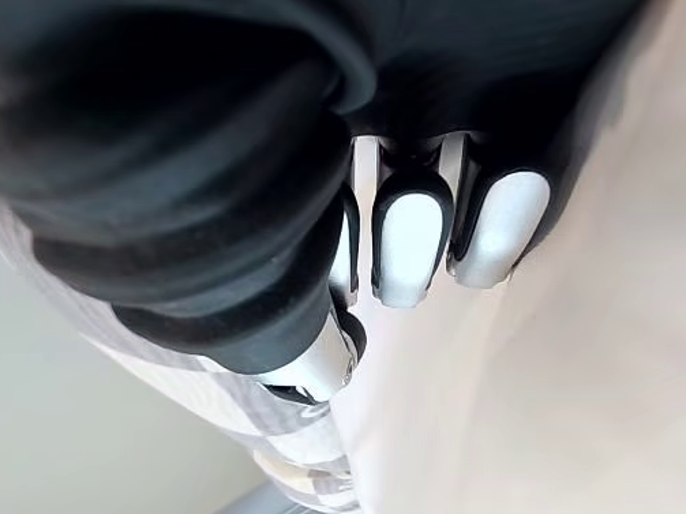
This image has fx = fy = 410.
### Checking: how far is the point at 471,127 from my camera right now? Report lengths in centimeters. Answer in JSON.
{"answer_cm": 8.3}

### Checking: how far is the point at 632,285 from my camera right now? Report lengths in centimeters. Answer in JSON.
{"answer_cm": 8.0}

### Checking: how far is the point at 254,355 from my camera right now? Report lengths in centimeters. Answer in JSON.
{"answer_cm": 7.4}

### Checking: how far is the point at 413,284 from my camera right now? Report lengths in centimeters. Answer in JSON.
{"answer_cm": 9.6}

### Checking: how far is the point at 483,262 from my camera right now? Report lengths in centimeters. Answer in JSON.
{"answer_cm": 9.5}

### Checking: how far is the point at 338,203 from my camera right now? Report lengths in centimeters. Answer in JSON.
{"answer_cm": 7.2}

